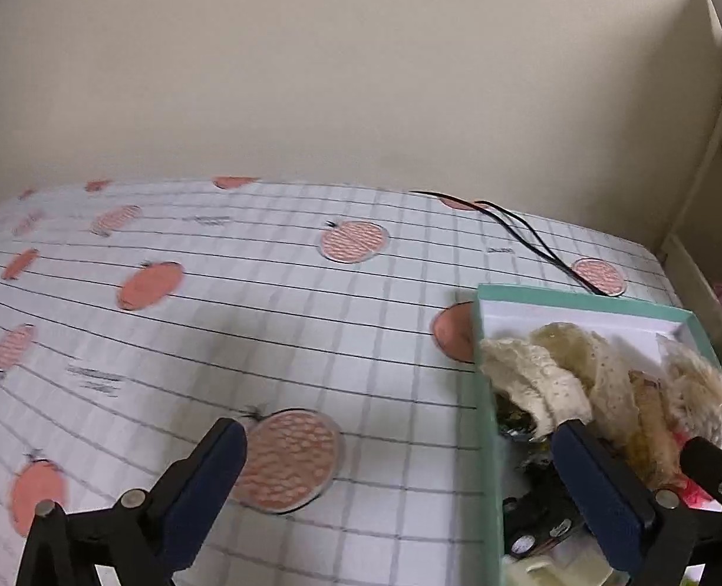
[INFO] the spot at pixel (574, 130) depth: 37.6 cm.
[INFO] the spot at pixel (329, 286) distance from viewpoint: 29.7 cm.
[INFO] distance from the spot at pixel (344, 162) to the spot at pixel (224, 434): 45.0 cm.
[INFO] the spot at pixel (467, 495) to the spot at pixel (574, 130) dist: 44.2 cm.
